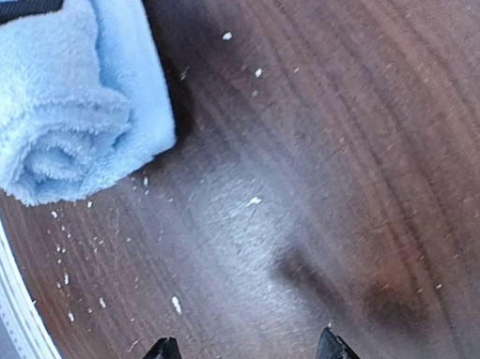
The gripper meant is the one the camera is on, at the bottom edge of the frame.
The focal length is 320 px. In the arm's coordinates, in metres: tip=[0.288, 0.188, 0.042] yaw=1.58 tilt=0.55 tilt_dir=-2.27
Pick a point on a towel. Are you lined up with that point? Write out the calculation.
Towel: pixel (77, 114)
Spot straight below the gripper: (283, 312)
Gap right in the image: about -0.051 m
Gap up in the image: about 0.077 m
Image right, in the arm's axes = (cos(yaw), sin(yaw)) = (cos(1.58), sin(1.58)) = (-0.009, 1.000)
Image up, in the arm's axes = (-sin(yaw), cos(yaw)) = (-1.000, -0.009)
Move = gap right * image right + gap up * image up = -0.051 * (-0.009, 1.000) + 0.077 * (-1.000, -0.009) = (-0.077, -0.052) m
Target = tip + move = (0.288, 0.188) + (-0.077, -0.052) = (0.211, 0.136) m
Length of the move = sqrt((-0.077)^2 + (-0.052)^2) = 0.093 m
Lined up (within 0.02 m)? 0.093 >= 0.02, so no
